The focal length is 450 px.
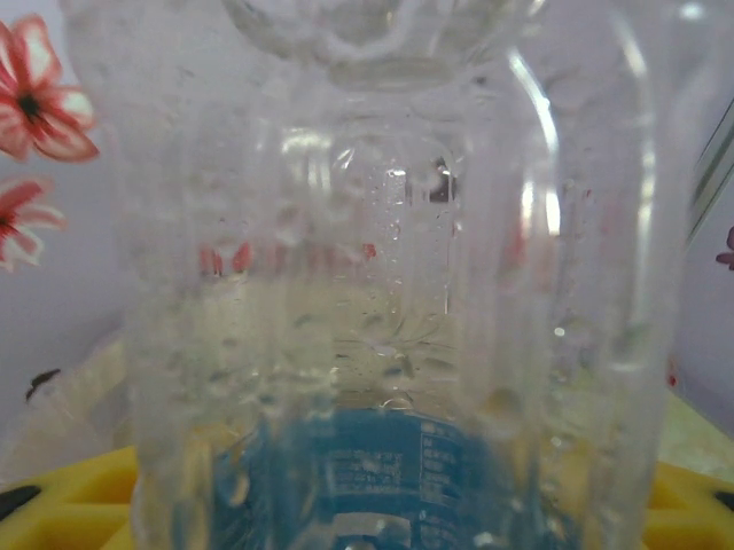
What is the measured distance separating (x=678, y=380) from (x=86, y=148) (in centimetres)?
81.6

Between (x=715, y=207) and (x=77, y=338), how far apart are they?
2.384ft

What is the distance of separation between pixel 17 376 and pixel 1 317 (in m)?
0.05

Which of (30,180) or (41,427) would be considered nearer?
(41,427)

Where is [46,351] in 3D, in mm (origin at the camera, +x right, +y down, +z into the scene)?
(-213, 51, 297)

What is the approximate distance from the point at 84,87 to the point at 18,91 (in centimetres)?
2.8

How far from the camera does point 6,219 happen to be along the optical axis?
0.24m

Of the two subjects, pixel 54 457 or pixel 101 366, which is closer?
pixel 54 457

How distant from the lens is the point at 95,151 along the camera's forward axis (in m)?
0.25

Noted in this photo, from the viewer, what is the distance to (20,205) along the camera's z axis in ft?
0.80

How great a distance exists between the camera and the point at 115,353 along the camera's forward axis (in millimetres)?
256

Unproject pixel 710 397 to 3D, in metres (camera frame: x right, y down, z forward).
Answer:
(0.506, 0.181, 0.657)

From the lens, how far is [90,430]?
244 mm

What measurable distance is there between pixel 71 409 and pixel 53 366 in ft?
0.32

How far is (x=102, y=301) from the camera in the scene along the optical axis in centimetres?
29.7

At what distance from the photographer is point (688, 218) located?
0.61 meters

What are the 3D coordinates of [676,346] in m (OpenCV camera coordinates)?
(0.473, 0.110, 0.683)

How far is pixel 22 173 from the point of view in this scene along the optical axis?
0.774ft

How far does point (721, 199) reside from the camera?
578mm

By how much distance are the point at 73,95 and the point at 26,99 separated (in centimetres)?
2.0
